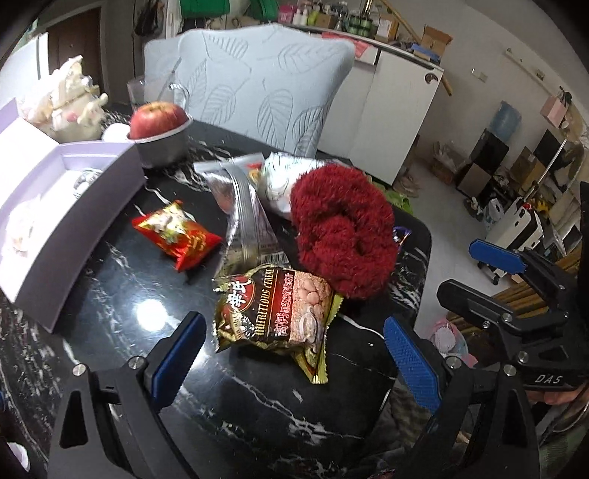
Could you work out the distance between the red snack packet @ 176,235 and the black marble table @ 118,295?

80 millimetres

For this image, is the surface at 362,268 less than 260 millimetres away from the camera? (Y/N)

Y

Can you tell if the apple @ 159,116 is closer to the camera than the cereal packet @ 271,310? (Y/N)

N

how far behind the red snack packet @ 176,235, depth-wise, is the leaf-patterned cover @ 256,89?

249 millimetres

the depth at the black marble table @ 118,295?

153 millimetres

Which is farther out, the surface at 425,144 or the silver foil bag @ 279,179?

the surface at 425,144

Is distance camera to the surface at 349,225 smaller than 200 millimetres? (Y/N)

Y

